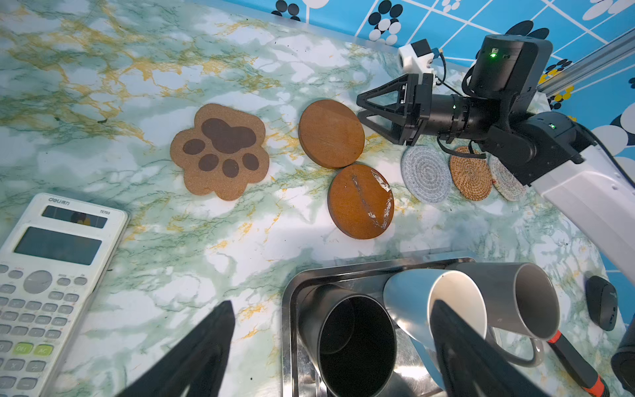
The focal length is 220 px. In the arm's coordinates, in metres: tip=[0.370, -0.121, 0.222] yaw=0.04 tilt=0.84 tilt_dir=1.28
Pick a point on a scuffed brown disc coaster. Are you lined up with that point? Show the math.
Scuffed brown disc coaster: pixel (360, 195)
Where the gripper would land, going straight down: (272, 280)
Gap right in the image: about 0.122 m
Gap up in the image: about 0.111 m
Image right, in the arm's axes = (cos(yaw), sin(yaw)) = (cos(0.04), sin(0.04)) = (0.999, 0.040)
Image up, in the arm's axes = (-sin(yaw), cos(yaw)) = (-0.040, 0.999)
Move = gap right * image right + gap up * image up = 0.122 * (0.999, 0.040) + 0.111 * (-0.040, 0.999) = (0.117, 0.116) m
New position = tip + move = (0.370, -0.121) + (0.117, 0.116) = (0.487, -0.005) m
Distance to move = sqrt(0.117^2 + 0.116^2) = 0.165 m
Lined up (within 0.02 m)? 0.165 >= 0.02, so no
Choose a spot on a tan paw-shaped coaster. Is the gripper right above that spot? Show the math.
Tan paw-shaped coaster: pixel (221, 156)
Where the gripper would land, going straight down: (272, 280)
Gap right in the image: about -0.077 m
Gap up in the image: about 0.144 m
Image right, in the arm's axes = (cos(yaw), sin(yaw)) = (cos(0.04), sin(0.04)) = (0.999, 0.040)
Image up, in the arm's axes = (-sin(yaw), cos(yaw)) = (-0.040, 0.999)
Move = gap right * image right + gap up * image up = -0.077 * (0.999, 0.040) + 0.144 * (-0.040, 0.999) = (-0.083, 0.141) m
New position = tip + move = (0.370, -0.121) + (-0.083, 0.141) = (0.287, 0.020) m
Distance to move = sqrt((-0.083)^2 + 0.141^2) = 0.164 m
Lined up (within 0.02 m)? 0.164 >= 0.02, so no
